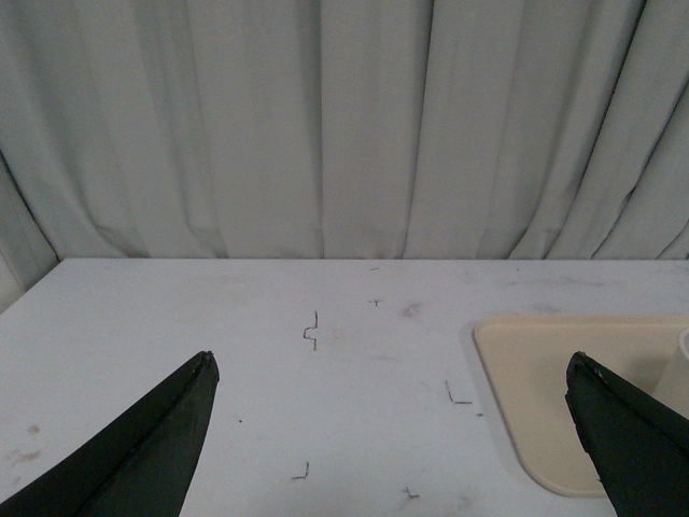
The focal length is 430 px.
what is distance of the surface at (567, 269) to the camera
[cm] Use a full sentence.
The surface at (567, 269) appears at a camera distance of 62.4 centimetres.

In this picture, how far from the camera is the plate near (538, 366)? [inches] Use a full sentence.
The range from the camera to the plate near (538, 366) is 17.9 inches.

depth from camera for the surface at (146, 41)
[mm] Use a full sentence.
Measured from the camera, the surface at (146, 41) is 455 millimetres away.

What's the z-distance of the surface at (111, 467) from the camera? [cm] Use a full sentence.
The surface at (111, 467) appears at a camera distance of 6.5 centimetres.

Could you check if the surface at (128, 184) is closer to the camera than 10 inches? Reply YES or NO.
NO

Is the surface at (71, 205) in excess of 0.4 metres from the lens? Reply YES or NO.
YES

